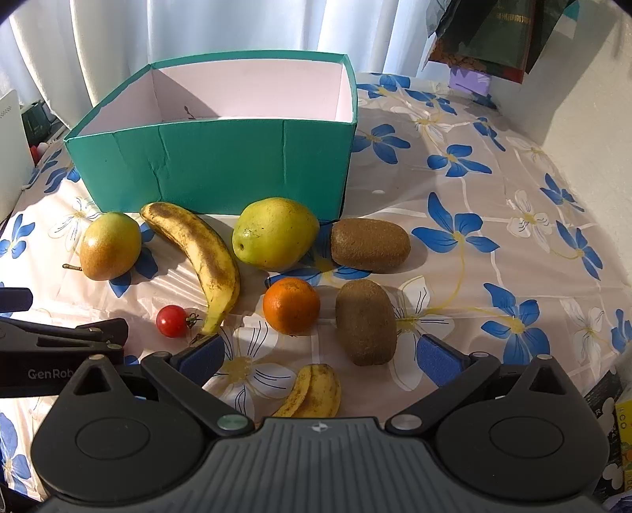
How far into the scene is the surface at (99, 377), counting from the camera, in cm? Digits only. 6.7
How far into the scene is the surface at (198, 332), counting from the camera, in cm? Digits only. 20.9
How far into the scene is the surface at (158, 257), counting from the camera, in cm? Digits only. 24.9
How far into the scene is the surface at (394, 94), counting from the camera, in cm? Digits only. 47.4
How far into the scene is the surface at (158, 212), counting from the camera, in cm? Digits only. 24.4
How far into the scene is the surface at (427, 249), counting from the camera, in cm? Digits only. 27.7
